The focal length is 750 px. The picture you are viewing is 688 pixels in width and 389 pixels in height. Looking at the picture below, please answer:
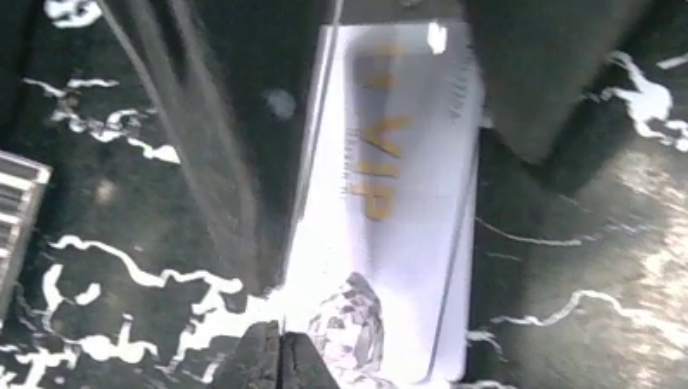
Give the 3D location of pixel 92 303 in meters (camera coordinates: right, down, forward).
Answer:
(-0.090, 0.039, 0.259)

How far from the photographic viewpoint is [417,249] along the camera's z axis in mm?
184

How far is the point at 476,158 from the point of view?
0.605 feet

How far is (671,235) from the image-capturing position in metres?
0.17

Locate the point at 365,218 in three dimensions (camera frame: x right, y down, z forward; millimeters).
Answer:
(5, 6, 191)

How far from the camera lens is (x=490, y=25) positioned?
129 millimetres

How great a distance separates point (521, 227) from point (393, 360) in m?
0.04

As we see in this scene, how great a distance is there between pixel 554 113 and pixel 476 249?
1.96 inches

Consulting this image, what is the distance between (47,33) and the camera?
298mm

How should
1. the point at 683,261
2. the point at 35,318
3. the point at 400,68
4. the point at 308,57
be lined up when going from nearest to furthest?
the point at 308,57
the point at 683,261
the point at 400,68
the point at 35,318

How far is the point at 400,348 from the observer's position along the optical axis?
182 millimetres

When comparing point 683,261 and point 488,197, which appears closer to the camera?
point 683,261

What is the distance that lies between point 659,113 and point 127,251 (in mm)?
170

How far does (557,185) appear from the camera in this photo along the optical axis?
0.607ft

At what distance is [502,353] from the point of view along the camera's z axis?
0.18m

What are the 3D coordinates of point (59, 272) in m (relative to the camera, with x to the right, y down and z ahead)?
(-0.106, 0.029, 0.271)

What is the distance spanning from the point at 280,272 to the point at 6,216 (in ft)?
0.57

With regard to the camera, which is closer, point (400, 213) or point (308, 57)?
point (308, 57)

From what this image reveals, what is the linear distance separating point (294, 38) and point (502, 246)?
0.362ft

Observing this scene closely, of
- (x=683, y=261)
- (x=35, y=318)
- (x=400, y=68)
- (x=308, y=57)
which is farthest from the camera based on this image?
(x=35, y=318)

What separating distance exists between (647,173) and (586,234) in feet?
0.06

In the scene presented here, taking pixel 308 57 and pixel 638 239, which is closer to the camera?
pixel 308 57

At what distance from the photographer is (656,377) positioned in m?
0.17
